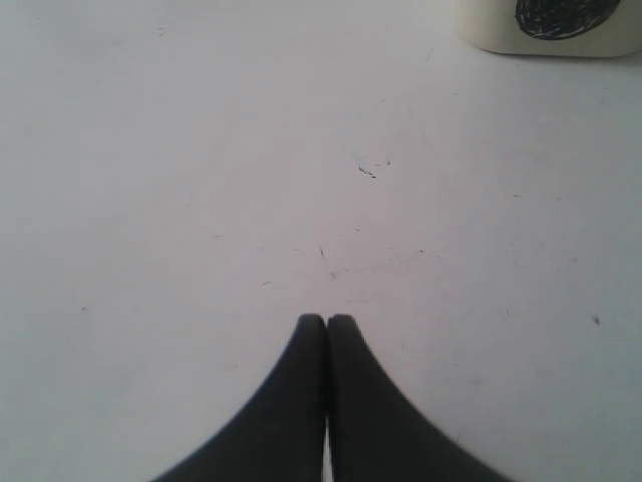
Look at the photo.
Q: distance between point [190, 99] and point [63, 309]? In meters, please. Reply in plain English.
Going straight from point [190, 99] to point [63, 309] covers 0.186 m.
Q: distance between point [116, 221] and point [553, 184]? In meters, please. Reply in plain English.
Going straight from point [116, 221] to point [553, 184] covers 0.262 m.
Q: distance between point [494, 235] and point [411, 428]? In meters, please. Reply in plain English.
Going straight from point [494, 235] to point [411, 428] covers 0.221 m.
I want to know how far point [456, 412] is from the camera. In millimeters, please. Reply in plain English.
Point [456, 412] is at a depth of 212 mm.
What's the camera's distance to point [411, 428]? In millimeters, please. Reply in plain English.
In camera coordinates, point [411, 428] has a depth of 72 mm.
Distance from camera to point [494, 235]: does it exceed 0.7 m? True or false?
false
